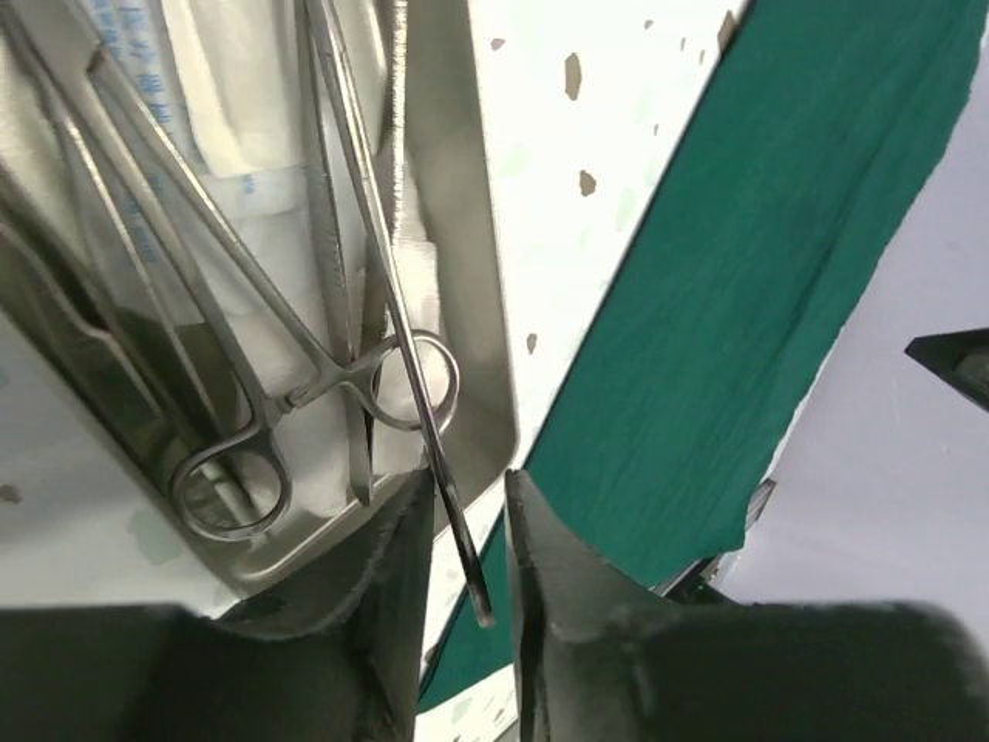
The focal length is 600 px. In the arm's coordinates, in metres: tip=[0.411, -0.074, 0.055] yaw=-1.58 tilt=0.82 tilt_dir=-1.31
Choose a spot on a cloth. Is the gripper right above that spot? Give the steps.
Cloth: at (832, 104)
Going straight down, the gripper lands at: (417, 435)
Gap right in the image ≈ 0.332 m
Gap up in the image ≈ 0.029 m
Image right, in the arm's axes = (cos(yaw), sin(yaw)) = (cos(-1.58), sin(-1.58)) = (-0.009, -1.000)
Image up, in the arm's axes = (-sin(yaw), cos(yaw)) = (1.000, -0.009)
Move = gap right · image right + gap up · image up = 0.332 · (-0.009, -1.000) + 0.029 · (1.000, -0.009) = (0.026, -0.332) m
Target = tip + move = (0.411, -0.074) + (0.026, -0.332) = (0.437, -0.406) m
Length of the move = √(0.026² + (-0.332)²) = 0.333 m
Lined up (within 0.02 m)? 0.333 ≥ 0.02, so no
